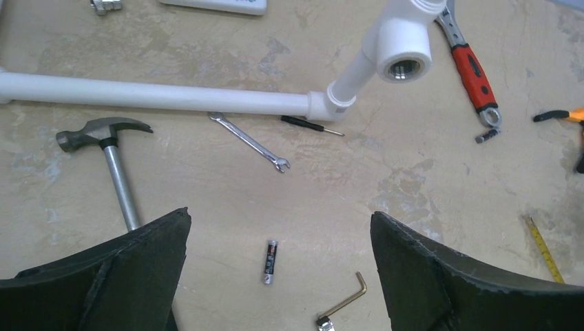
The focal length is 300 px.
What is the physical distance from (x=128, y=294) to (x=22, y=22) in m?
0.384

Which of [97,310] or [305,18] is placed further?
[305,18]

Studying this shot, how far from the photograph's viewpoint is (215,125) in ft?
1.088

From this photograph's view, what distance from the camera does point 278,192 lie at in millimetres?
326

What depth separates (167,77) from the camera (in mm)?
335

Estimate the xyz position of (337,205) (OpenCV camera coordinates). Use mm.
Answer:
(47, 42, 337)

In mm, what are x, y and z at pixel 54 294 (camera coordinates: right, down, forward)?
(-52, 27, 62)

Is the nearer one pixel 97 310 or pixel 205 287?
pixel 97 310

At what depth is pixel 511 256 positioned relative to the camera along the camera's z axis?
0.370 meters

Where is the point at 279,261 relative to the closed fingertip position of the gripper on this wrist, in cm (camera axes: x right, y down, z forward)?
(-1.0, 7.2, 15.7)

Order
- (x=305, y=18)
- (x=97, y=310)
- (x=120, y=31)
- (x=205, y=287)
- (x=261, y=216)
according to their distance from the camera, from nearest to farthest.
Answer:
(x=97, y=310)
(x=205, y=287)
(x=261, y=216)
(x=120, y=31)
(x=305, y=18)

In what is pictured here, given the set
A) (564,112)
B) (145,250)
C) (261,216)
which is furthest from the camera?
(564,112)

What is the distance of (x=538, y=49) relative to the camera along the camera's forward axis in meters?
0.501

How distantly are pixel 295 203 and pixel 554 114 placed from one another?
0.429 meters

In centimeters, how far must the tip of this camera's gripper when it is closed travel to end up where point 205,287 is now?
18.1

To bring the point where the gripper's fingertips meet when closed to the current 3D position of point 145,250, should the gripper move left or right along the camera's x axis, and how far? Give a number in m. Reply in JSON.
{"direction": "left", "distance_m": 0.044}

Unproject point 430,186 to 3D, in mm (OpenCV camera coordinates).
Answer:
(169, 23, 372)

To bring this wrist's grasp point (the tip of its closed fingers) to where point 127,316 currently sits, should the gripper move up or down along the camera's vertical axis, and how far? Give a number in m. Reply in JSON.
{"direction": "down", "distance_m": 0.021}

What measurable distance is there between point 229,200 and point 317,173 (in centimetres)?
10.4

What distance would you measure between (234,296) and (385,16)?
276 millimetres

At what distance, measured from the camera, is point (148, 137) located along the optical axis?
311 millimetres

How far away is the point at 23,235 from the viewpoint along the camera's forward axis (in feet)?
0.858

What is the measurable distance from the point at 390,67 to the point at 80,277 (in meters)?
0.218

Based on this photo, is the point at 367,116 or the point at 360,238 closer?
the point at 360,238

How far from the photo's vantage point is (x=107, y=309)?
0.080 metres

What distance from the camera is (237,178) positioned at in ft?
1.049

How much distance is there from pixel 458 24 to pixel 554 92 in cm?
19.3
